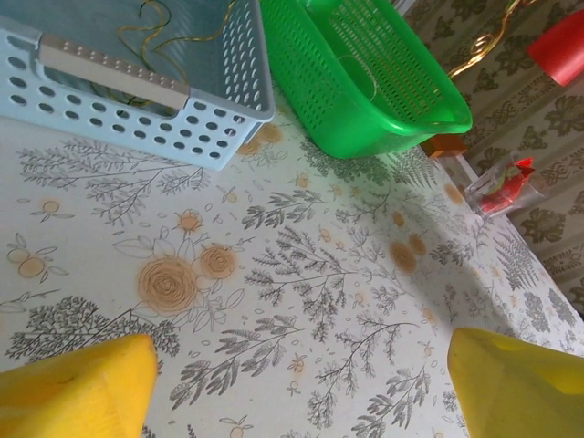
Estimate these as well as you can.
Q: Tell me the horizontal and vertical moves to align the end effector with the blue basket near [183, 137].
A: The offset is 3.4 inches left and 0.4 inches up.
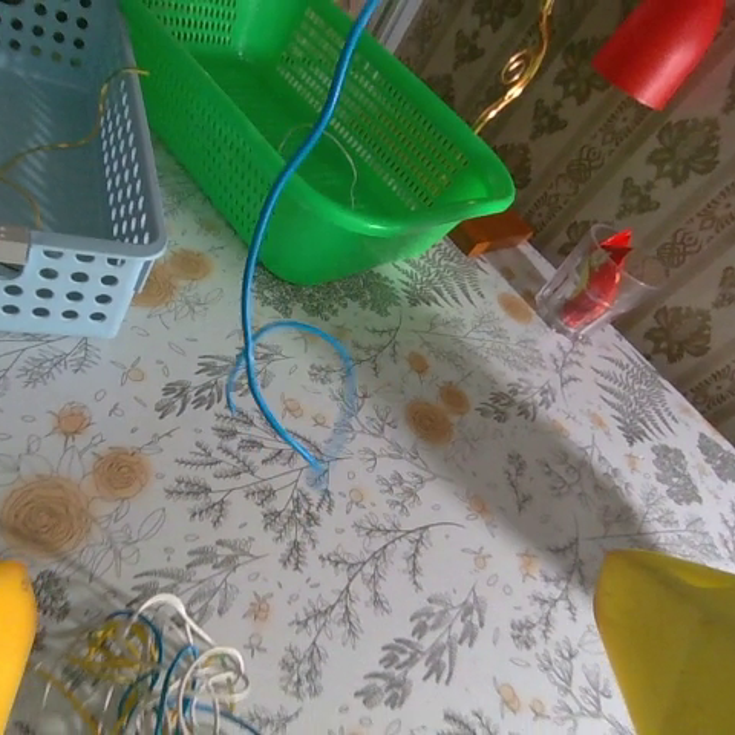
Q: Tell me the horizontal and vertical moves to align the end effector with the knot near [152, 666].
A: The offset is 2.6 inches left and 6.1 inches down.
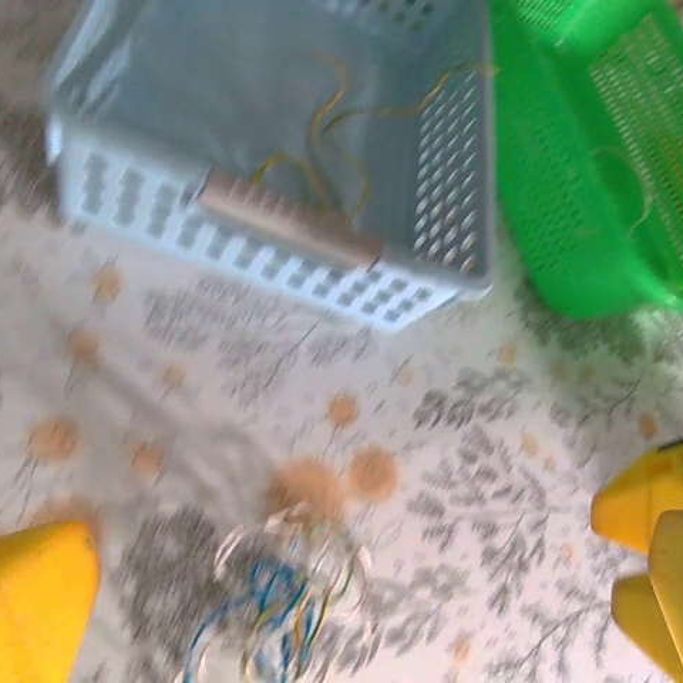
Q: Tell me the horizontal and vertical moves to align the end effector with the knot near [275, 598].
A: The offset is 1.6 inches left and 5.6 inches down.
